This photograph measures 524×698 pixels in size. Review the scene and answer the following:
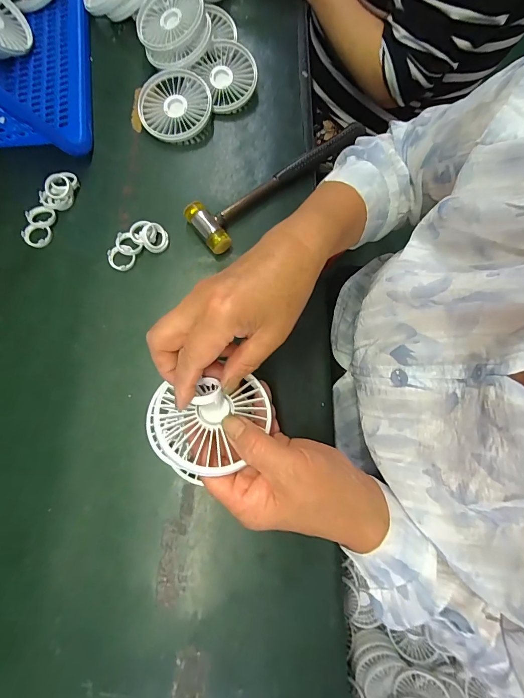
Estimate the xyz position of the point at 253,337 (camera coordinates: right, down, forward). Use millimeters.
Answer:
(-6, -11, 243)

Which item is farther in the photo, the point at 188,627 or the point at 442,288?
the point at 188,627

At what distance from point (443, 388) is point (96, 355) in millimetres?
312

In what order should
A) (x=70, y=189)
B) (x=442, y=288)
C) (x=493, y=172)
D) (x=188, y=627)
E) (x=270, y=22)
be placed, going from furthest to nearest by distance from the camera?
(x=270, y=22), (x=70, y=189), (x=188, y=627), (x=442, y=288), (x=493, y=172)

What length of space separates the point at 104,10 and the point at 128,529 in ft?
1.932

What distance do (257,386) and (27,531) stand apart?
239mm

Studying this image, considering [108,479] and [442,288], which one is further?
[108,479]

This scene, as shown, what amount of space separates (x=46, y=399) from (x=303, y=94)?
0.464 meters

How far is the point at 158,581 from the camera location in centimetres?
32.4

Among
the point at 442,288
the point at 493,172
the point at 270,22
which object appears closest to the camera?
the point at 493,172

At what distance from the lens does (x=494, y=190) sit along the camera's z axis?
0.625 feet

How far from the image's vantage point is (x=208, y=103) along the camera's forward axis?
14.57 inches

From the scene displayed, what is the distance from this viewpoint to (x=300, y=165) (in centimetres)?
37.2

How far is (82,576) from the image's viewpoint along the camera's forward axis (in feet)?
1.053

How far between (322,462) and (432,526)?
0.292 feet

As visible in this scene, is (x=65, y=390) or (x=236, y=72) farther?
(x=236, y=72)

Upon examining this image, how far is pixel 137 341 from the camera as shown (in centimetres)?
35.1

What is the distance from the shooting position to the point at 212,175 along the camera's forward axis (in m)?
0.380

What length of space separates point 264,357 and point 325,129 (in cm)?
54.7

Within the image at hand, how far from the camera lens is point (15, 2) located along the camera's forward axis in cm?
37.3

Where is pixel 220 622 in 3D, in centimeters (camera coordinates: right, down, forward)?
(-3.5, 22.3, 32.2)

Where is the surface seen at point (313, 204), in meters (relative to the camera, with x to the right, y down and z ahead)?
(0.042, -0.120, 0.269)

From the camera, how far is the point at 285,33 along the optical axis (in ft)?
1.356
